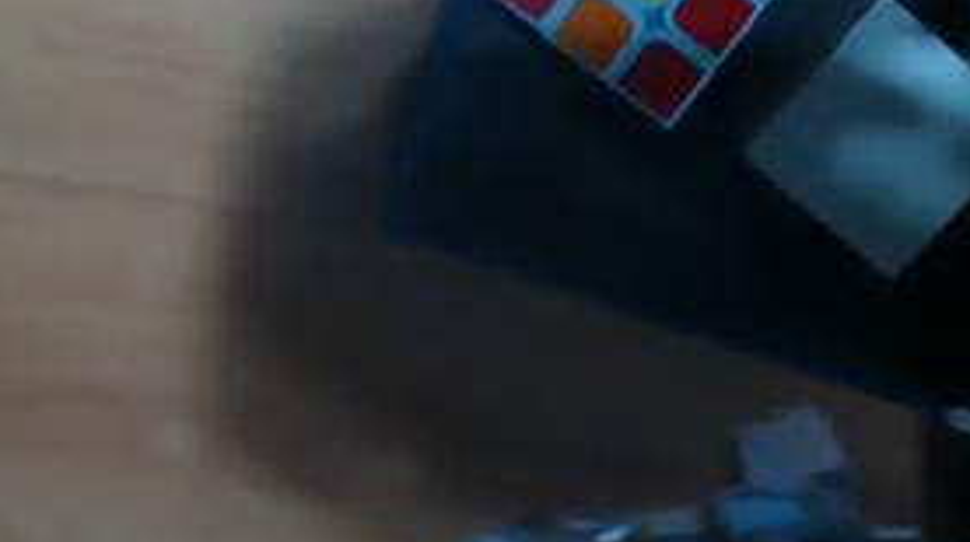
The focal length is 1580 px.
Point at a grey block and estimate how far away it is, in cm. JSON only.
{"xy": [901, 127], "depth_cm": 36.5}
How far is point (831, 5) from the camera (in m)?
0.410
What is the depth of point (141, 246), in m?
0.425
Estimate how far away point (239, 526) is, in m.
0.445
